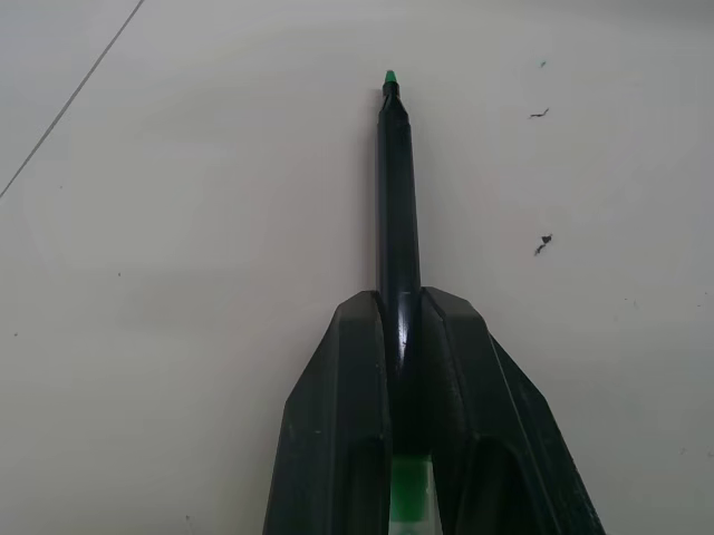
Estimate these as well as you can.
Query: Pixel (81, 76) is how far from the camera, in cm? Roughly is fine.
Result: about 16cm
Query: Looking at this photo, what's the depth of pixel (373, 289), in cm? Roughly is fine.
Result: about 10cm
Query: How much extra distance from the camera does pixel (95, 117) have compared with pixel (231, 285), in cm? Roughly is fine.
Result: about 4cm
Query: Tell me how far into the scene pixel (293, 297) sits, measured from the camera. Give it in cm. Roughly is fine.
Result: about 11cm
